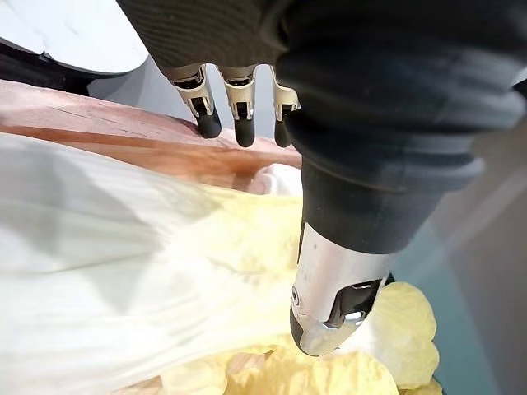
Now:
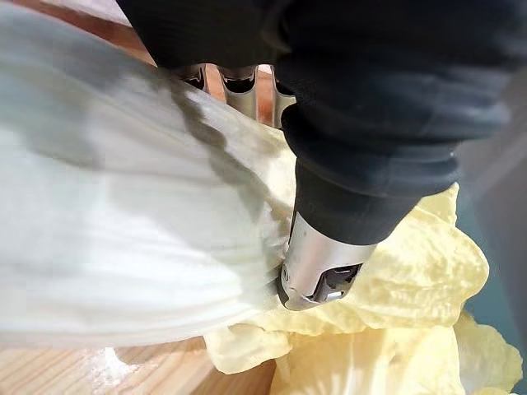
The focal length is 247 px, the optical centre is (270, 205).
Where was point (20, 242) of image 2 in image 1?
out of view
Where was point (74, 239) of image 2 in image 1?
out of view
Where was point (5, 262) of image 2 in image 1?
out of view
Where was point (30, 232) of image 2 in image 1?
out of view
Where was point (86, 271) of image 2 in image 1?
out of view
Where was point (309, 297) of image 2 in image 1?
on the gripper
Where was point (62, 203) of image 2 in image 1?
out of view
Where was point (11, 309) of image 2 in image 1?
out of view
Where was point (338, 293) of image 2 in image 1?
on the gripper
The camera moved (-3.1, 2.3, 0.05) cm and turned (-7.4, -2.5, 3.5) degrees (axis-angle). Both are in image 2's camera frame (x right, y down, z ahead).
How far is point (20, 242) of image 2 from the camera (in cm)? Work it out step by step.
In image 1: out of view, so can't triangulate
Estimated depth ≈ 9.3 cm
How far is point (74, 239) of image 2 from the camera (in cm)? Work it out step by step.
In image 1: out of view, so can't triangulate
Estimated depth ≈ 10.5 cm
